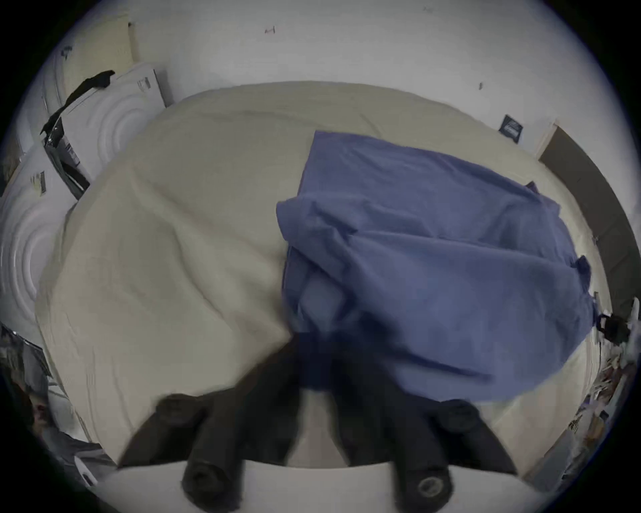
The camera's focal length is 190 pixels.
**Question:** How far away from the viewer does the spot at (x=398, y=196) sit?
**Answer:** 20.1 centimetres

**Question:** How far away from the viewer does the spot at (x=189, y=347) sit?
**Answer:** 10.9 centimetres

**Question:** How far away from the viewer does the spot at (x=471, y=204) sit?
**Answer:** 20.1 centimetres

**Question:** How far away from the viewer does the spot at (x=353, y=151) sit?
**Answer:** 20.3 centimetres

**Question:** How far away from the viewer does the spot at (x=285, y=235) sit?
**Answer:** 16.3 centimetres

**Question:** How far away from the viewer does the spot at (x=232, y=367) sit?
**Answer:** 10.6 centimetres

